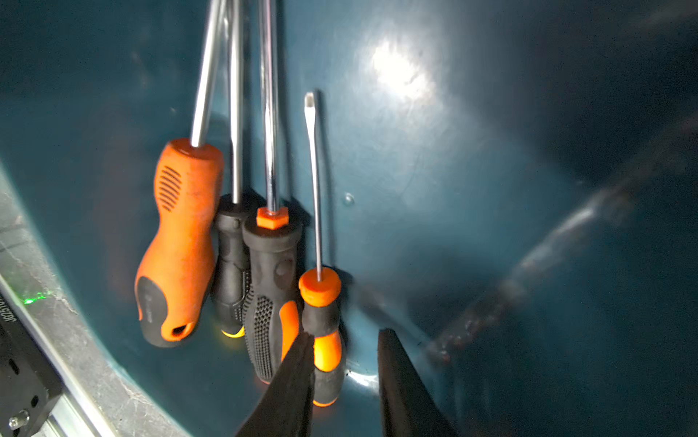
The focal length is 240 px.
Input: what is distance of point (x=55, y=42) to the camera
Output: 60 mm.
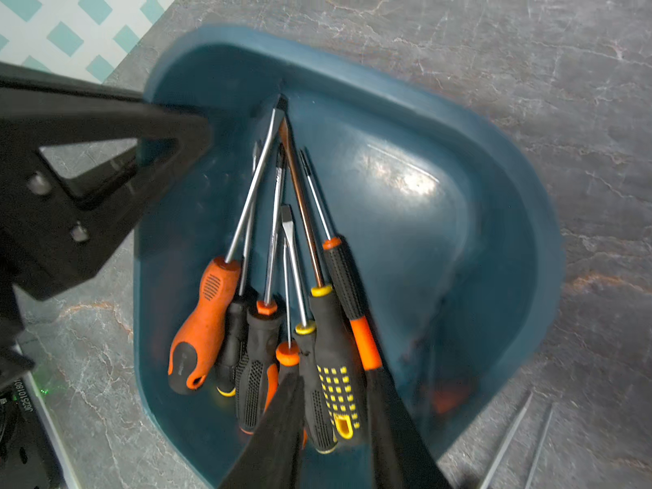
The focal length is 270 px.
Input: what is distance of point (x=129, y=62) to the camera
Output: 405 mm.
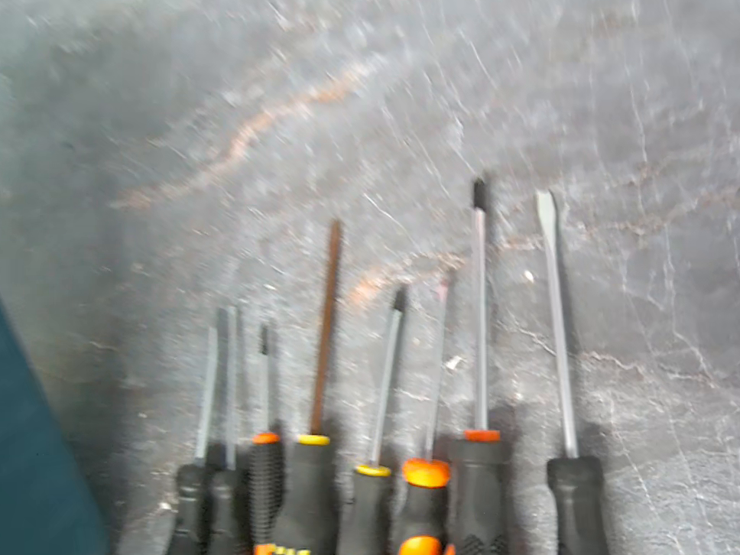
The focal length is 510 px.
Input: what is distance of point (x=121, y=504) to the camera
Output: 298 mm.
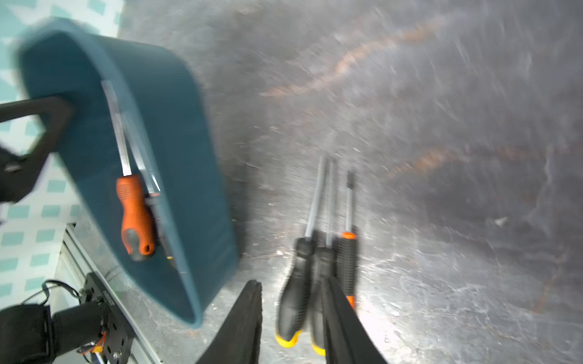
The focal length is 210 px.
Input: what is distance of point (x=228, y=267) to the camera
Output: 205 mm.
